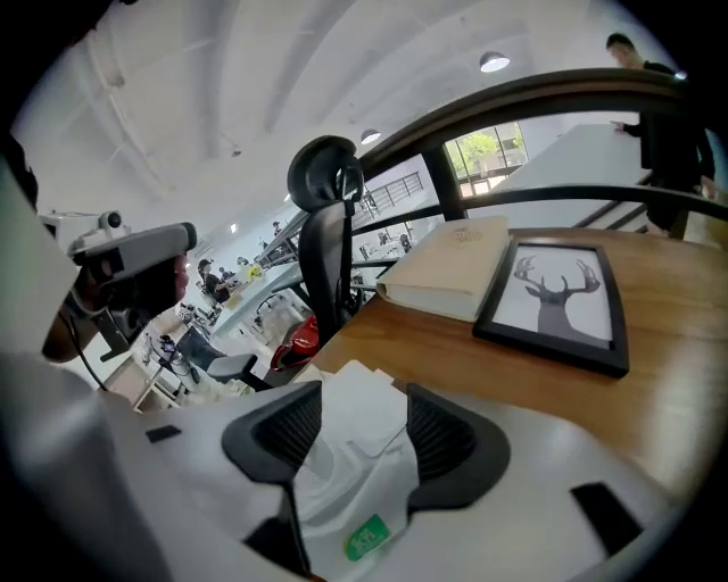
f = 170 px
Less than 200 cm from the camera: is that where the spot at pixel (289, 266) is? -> yep
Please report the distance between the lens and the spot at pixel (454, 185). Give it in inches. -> 14.2 in
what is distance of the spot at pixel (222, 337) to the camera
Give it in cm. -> 91.6 cm
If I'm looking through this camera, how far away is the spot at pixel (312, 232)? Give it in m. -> 0.263 m
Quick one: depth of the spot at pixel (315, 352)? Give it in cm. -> 72.4 cm
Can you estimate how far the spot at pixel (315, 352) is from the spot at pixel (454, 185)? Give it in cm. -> 77.7 cm
